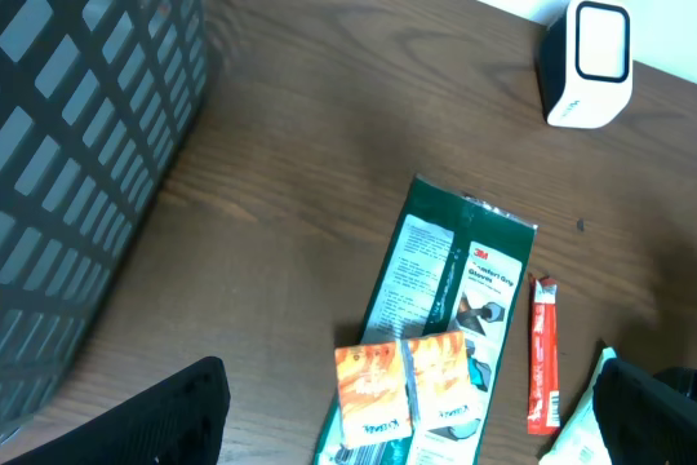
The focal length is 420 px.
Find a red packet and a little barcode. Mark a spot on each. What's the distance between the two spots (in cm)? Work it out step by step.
Red packet: at (544, 388), depth ≈ 39.9 cm
Little barcode: at (553, 415), depth ≈ 39.7 cm
Offset across the image ≈ 2.7 cm
Depth offset = 39.9 - 39.7 = 0.2 cm
Total distance = sqrt(offset across the image^2 + depth offset^2) = sqrt(2.7^2 + 0.2^2) = 2.7 cm
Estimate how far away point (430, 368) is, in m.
0.344
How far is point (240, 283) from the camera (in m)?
0.366
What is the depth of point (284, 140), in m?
0.414
